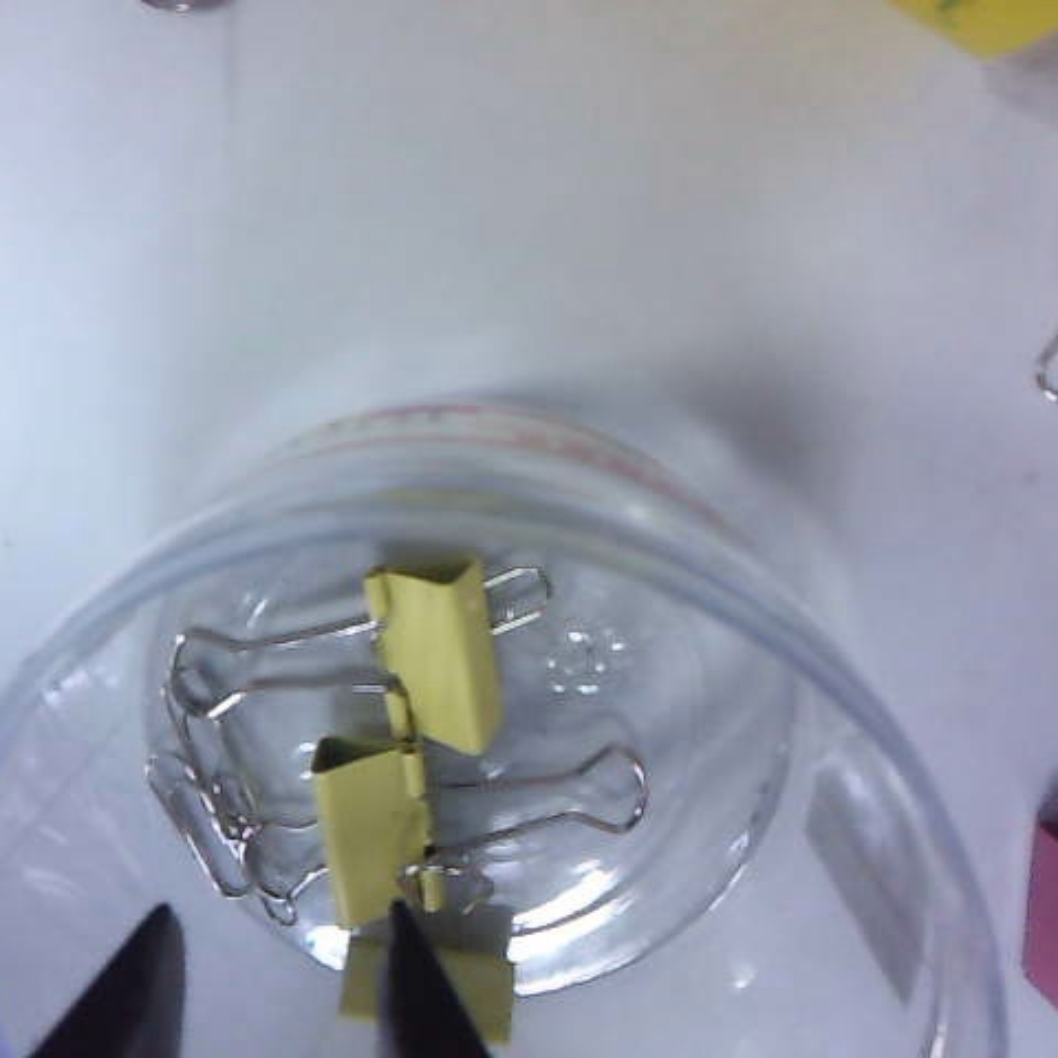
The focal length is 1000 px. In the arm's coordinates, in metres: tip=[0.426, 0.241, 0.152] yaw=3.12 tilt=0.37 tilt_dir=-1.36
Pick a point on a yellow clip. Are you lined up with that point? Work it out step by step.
Yellow clip: at (430, 611)
Spot straight below the gripper: (366, 694)
Error right in the picture ≈ 0.010 m
Error up in the picture ≈ 0.017 m
Picture right, in the arm's axes = (cos(yaw), sin(yaw)) = (cos(3.12), sin(3.12)) = (-1.000, 0.022)
Picture up, in the arm's axes = (-sin(yaw), cos(yaw)) = (-0.022, -1.000)
Move = error right × picture right + error up × picture up = 0.010 × (-1.000, 0.022) + 0.017 × (-0.022, -1.000) = (-0.010, -0.017) m
New position = tip + move = (0.426, 0.241) + (-0.010, -0.017) = (0.416, 0.224) m
Length of the move = √((-0.010)² + (-0.017)²) = 0.01972 m
Lined up (within 0.02 m)? 0.01972 < 0.02, so yes
